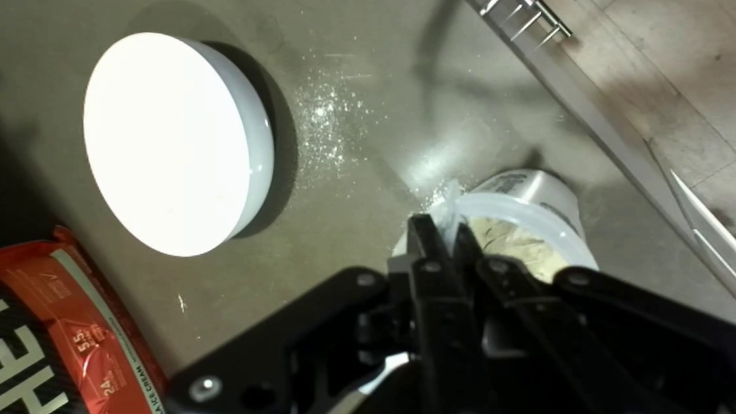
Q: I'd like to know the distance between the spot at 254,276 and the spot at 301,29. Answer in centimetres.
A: ~21.9 cm
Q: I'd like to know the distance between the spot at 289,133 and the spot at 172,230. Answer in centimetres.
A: ~11.9 cm
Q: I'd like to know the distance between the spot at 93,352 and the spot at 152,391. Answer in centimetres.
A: ~7.3 cm
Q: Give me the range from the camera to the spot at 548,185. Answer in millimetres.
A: ~267 mm
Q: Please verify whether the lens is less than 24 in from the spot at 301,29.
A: yes
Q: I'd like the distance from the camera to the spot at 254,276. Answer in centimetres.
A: ~43.6 cm
